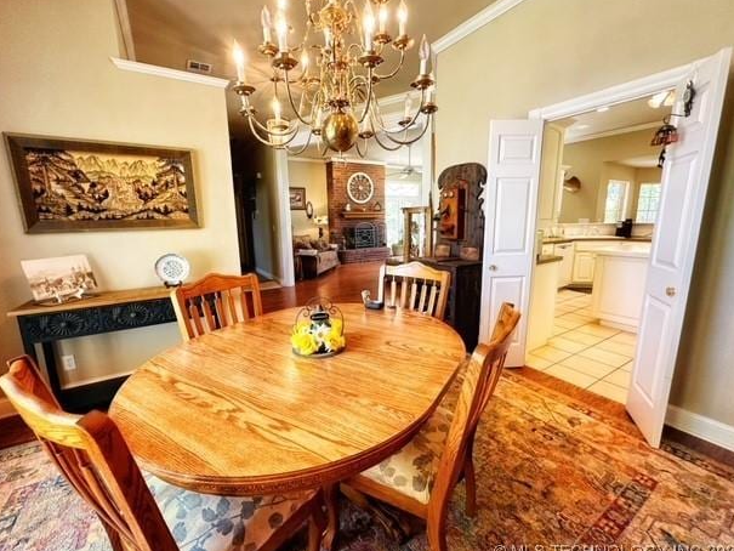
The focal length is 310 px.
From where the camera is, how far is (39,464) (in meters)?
1.73

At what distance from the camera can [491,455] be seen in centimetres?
177

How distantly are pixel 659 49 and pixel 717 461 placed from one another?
2354mm

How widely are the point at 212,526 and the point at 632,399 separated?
249cm

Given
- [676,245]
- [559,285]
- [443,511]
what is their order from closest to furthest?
[443,511], [676,245], [559,285]

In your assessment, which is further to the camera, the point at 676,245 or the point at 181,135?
the point at 181,135

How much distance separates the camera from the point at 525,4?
252 centimetres

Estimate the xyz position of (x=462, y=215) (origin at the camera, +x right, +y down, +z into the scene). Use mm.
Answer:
(956, -602, 3179)

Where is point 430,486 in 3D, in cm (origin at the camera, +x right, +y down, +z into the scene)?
(21, 70, 105)

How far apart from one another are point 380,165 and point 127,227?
292 inches

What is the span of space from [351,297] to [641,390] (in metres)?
3.65

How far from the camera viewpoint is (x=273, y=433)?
84 centimetres

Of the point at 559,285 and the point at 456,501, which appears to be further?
the point at 559,285

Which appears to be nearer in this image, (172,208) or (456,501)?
(456,501)

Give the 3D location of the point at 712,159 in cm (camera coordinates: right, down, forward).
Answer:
(182, -61, 170)

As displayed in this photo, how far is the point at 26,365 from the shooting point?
32.8 inches

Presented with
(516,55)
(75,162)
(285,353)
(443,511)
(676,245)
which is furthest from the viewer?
(516,55)

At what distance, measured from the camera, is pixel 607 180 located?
605cm

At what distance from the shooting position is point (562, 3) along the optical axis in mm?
2298

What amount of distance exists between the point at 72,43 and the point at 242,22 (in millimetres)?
1245

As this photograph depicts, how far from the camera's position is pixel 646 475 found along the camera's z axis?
1646mm

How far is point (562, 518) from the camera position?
141cm

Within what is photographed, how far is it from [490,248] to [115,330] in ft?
9.55
